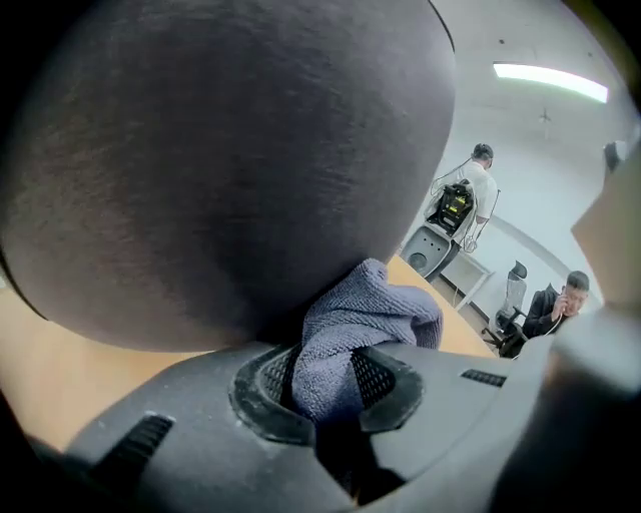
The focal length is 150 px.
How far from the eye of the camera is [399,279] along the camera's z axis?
1.123ft

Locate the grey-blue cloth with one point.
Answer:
(366, 319)
